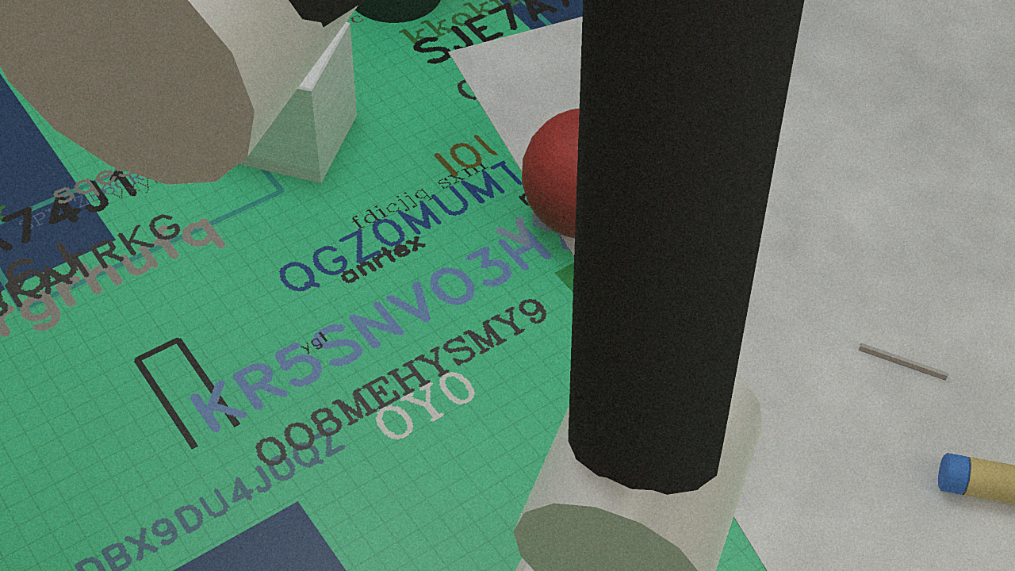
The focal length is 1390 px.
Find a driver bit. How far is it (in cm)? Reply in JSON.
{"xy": [903, 362], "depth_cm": 69.0}
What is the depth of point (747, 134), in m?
0.34
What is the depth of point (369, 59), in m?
0.83
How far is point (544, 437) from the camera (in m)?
0.66
